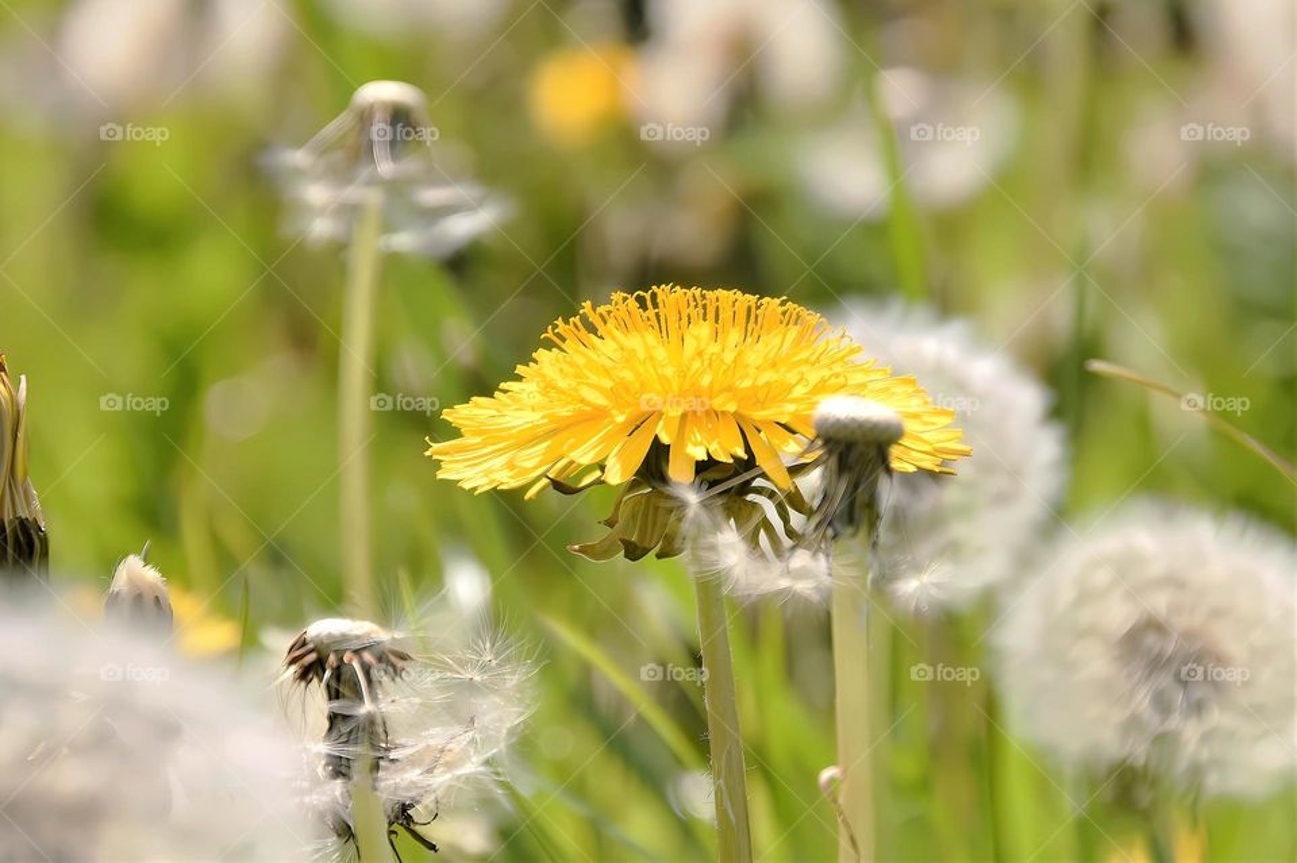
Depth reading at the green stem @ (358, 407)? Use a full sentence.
The distance from the camera to the green stem @ (358, 407) comes out to 0.210 meters.
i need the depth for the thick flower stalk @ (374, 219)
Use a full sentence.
From the lens, the thick flower stalk @ (374, 219) is about 0.221 meters away.
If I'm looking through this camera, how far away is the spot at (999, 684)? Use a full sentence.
Seen from the camera, the spot at (999, 684) lies at a depth of 0.223 meters.
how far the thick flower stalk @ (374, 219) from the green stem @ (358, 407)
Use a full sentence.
The actual distance between the thick flower stalk @ (374, 219) and the green stem @ (358, 407) is close to 0.022 meters.
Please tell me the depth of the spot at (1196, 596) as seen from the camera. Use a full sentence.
The z-distance from the camera to the spot at (1196, 596) is 0.218 meters.
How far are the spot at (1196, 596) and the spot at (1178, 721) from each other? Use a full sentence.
A straight line from the spot at (1196, 596) to the spot at (1178, 721) would be 0.014 meters long.
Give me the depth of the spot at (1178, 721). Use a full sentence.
The spot at (1178, 721) lies at roughly 0.212 meters from the camera.
